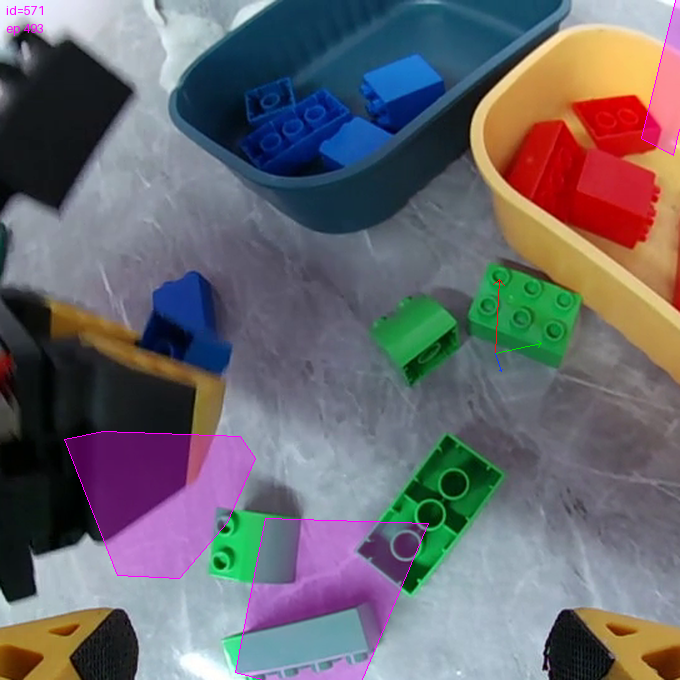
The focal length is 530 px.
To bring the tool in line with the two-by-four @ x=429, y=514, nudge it right.
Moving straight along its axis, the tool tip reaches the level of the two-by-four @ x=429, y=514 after 11 centimetres.
